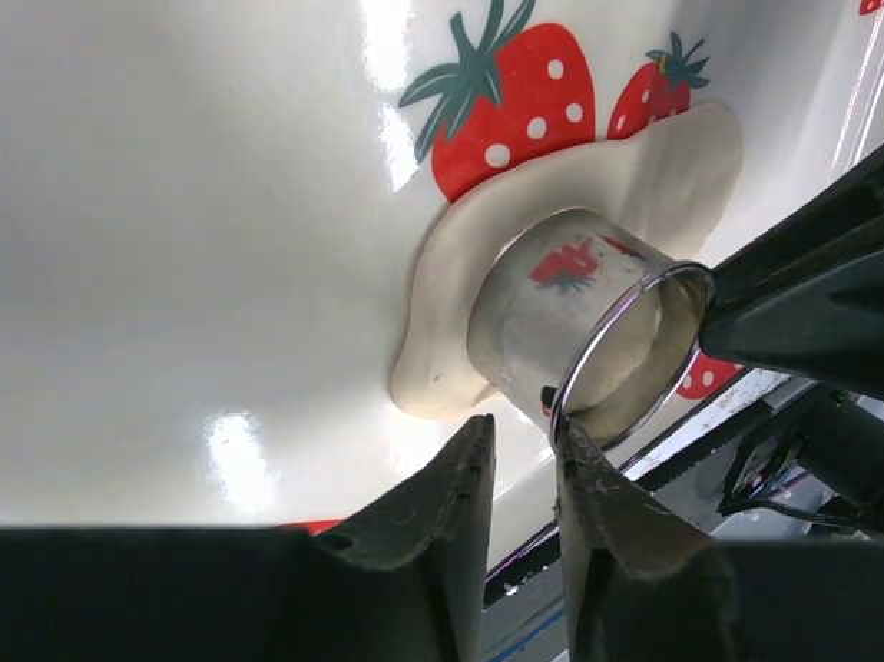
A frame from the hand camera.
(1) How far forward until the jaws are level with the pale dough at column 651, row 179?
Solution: 70 mm
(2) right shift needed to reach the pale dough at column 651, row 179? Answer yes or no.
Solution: yes
